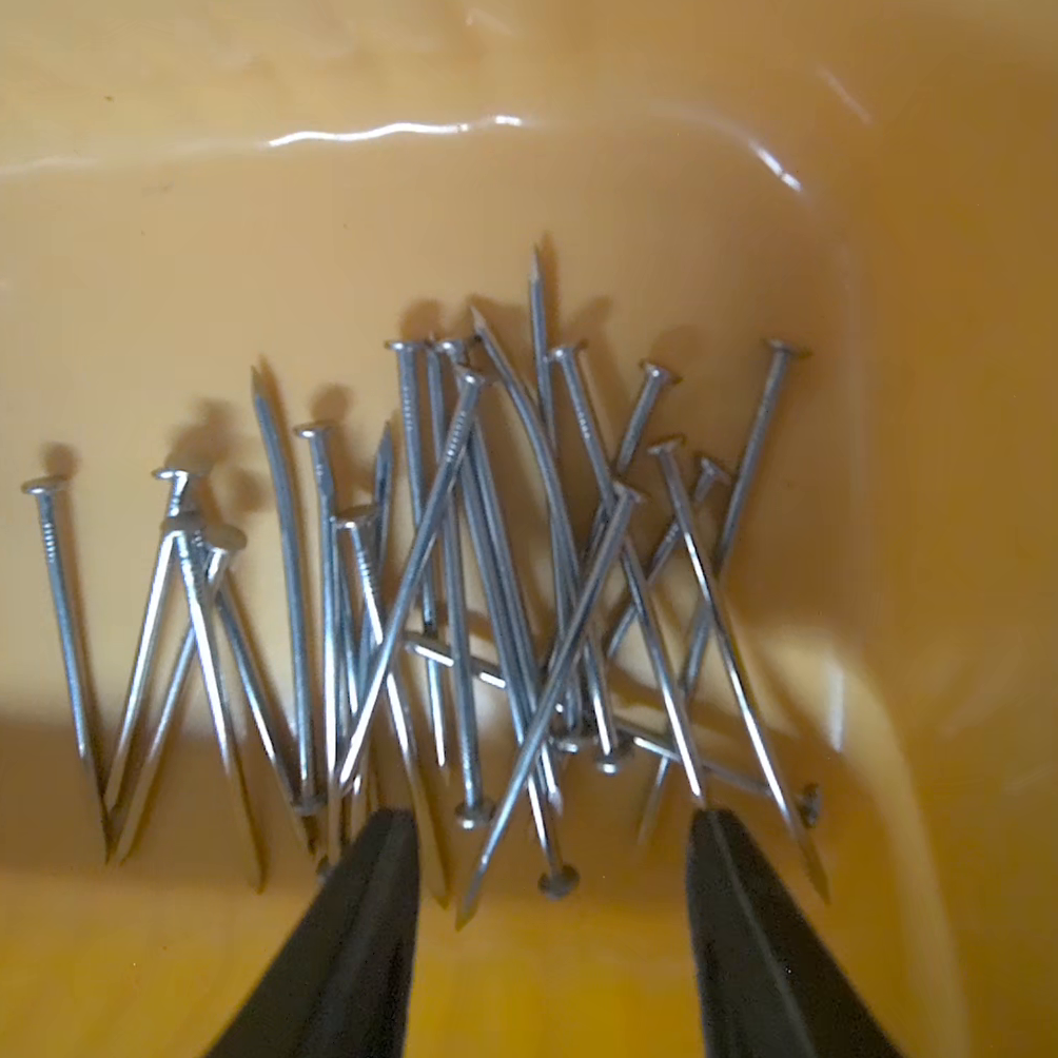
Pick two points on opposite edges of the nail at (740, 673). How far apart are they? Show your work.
Real size ≈ 7.4 cm
Endpoints: (661, 441), (812, 882)
Size in the image = √((812 - 661)² + (882 - 441)²) = 466 px
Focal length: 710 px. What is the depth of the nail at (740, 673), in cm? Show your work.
Distance from the camera = focal length × real size / size in the image = 710 × 7.4 / 466 = 11.3 cm
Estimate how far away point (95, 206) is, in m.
0.118
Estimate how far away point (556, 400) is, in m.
0.114
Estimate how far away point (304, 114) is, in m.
0.109
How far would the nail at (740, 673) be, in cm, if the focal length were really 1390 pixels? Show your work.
Distance from the camera = focal length × real size / size in the image = 1390 × 7.4 / 466 = 22.1 cm
